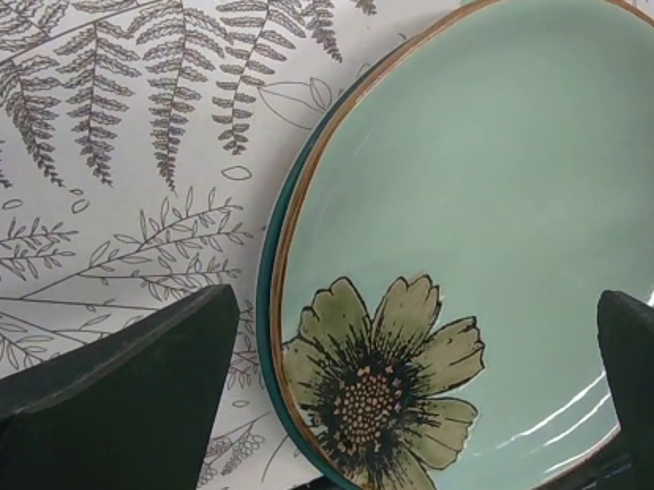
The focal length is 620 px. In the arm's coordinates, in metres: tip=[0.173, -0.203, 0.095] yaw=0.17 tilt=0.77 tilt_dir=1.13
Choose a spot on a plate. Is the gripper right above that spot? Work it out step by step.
Plate: pixel (512, 225)
Going straight down, the gripper lands at: (328, 244)
Offset right in the image ≈ 0.074 m
Offset up in the image ≈ -0.004 m
Image right, in the arm's axes = (cos(yaw), sin(yaw)) = (cos(0.17), sin(0.17)) = (0.986, 0.169)
Image up, in the arm's axes = (-sin(yaw), cos(yaw)) = (-0.169, 0.986)
Move = offset right · image right + offset up · image up = 0.074 · (0.986, 0.169) + (-0.004) · (-0.169, 0.986) = (0.074, 0.009) m
Goal = tip + move = (0.173, -0.203) + (0.074, 0.009) = (0.247, -0.194) m
Distance to move = √(0.074² + 0.009²) = 0.075 m
Lined up (within 0.02 m)? 0.075 ≥ 0.02, so no
